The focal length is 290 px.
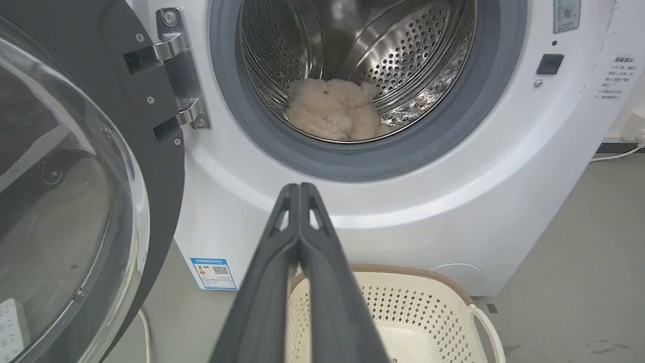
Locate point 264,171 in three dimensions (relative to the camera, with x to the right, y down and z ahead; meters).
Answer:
(-0.087, -0.015, 0.421)

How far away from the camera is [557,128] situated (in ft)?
1.125

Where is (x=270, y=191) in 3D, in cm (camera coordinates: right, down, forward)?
(-8.2, 1.5, 44.3)

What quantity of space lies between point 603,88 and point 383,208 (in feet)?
0.976

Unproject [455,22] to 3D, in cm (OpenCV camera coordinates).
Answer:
(28.6, -34.4, 61.1)

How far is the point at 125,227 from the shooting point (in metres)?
0.249

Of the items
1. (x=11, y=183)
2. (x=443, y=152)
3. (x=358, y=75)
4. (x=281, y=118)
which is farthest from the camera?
(x=358, y=75)

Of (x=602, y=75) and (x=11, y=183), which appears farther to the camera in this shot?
(x=602, y=75)

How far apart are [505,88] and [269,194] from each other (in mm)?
343

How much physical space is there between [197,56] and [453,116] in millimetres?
326

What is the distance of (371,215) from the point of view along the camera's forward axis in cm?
46.5

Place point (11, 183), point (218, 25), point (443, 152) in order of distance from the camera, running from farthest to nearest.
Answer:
point (443, 152)
point (218, 25)
point (11, 183)

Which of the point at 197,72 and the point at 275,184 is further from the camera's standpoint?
the point at 275,184

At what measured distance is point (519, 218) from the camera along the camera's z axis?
44.0 centimetres

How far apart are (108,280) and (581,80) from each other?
1.715 feet

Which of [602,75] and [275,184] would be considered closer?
[602,75]

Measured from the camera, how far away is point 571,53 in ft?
1.003

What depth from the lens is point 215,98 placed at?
0.350 metres

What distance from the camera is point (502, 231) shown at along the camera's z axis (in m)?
0.458

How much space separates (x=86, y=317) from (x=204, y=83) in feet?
0.879

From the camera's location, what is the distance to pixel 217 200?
1.415 feet

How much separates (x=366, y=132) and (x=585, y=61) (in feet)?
1.077

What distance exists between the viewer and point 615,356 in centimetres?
52.3
